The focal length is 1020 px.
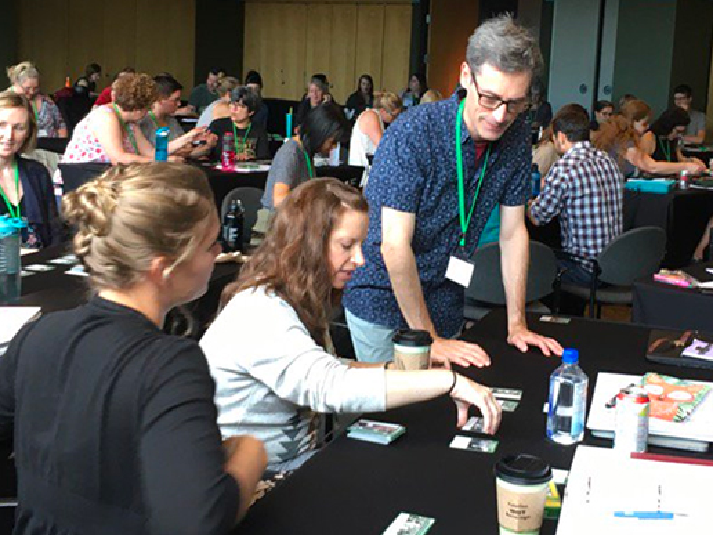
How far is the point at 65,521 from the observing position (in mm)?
1465

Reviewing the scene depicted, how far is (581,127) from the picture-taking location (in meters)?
5.64

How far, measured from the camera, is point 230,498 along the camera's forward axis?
134 cm

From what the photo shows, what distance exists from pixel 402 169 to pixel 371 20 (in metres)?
14.3

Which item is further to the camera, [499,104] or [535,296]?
[535,296]

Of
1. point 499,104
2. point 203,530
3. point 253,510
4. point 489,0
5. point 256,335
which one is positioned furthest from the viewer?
point 489,0

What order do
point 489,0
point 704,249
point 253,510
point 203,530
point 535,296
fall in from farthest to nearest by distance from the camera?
point 489,0, point 704,249, point 535,296, point 253,510, point 203,530

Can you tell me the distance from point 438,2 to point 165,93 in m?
9.38

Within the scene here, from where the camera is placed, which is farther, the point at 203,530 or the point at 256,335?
the point at 256,335

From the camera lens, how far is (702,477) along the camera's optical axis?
1.69 metres

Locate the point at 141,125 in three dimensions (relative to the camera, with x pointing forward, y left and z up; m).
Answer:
(6.57, 1.39, 0.92)

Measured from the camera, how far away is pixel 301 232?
2119mm

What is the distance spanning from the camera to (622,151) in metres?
6.98

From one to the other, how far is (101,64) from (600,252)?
507 inches

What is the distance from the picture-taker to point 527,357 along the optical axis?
2.48 m

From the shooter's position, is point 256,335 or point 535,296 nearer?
point 256,335

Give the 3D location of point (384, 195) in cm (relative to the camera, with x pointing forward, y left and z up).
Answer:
(257, -7, 18)

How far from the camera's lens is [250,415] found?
2.05 metres

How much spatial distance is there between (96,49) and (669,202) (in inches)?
455

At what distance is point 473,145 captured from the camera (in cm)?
262

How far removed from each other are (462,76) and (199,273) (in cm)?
120

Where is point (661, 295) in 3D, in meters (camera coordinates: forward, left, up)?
(3.65, -1.09, -0.10)

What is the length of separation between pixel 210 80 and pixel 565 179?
9.34m
